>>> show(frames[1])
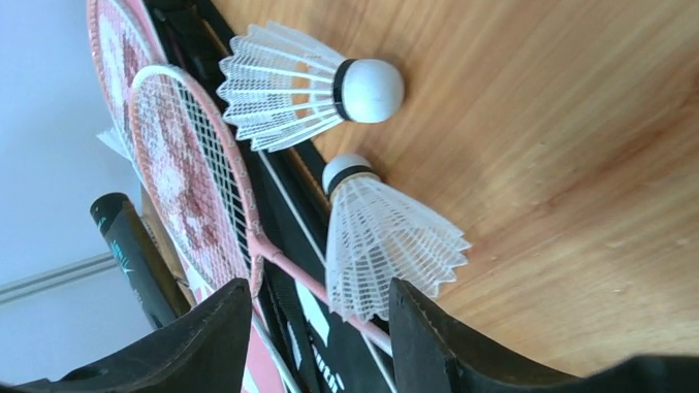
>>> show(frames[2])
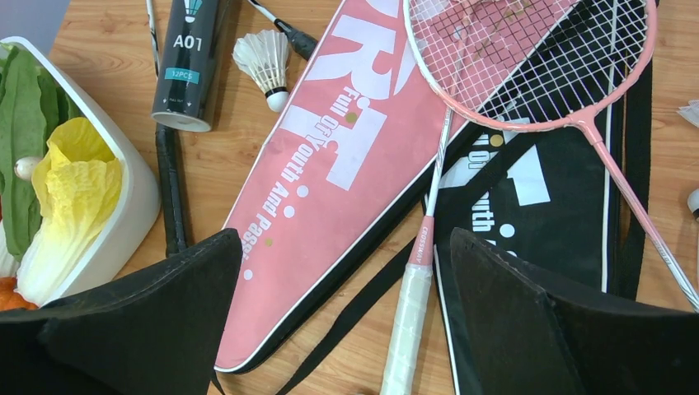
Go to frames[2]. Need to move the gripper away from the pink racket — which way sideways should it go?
Left
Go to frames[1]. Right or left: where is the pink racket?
Left
